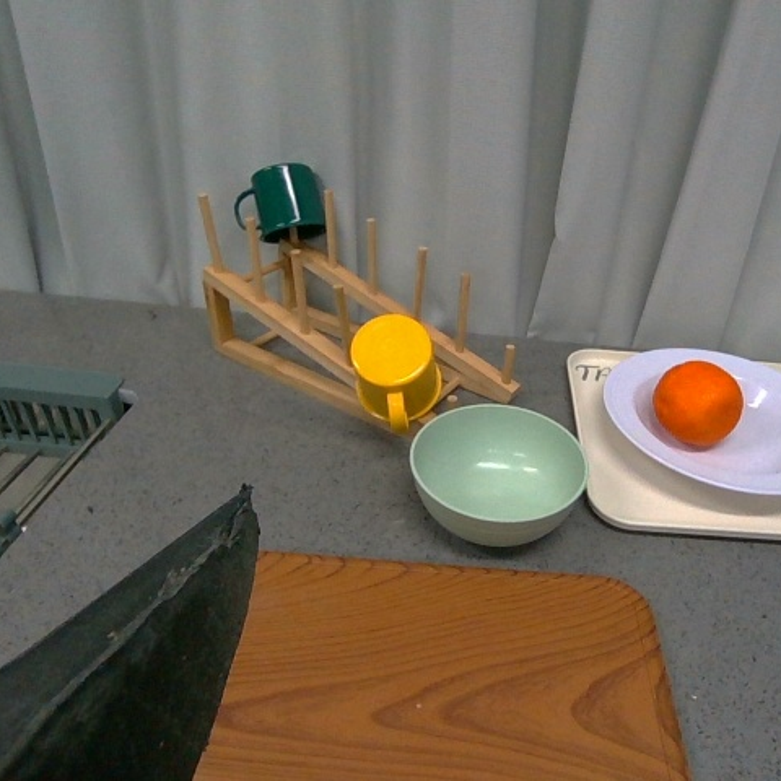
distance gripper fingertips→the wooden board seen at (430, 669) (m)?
About 0.33m from the wooden board seen at (430, 669).

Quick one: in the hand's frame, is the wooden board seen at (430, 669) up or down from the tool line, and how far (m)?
Move the gripper 0.27m down.

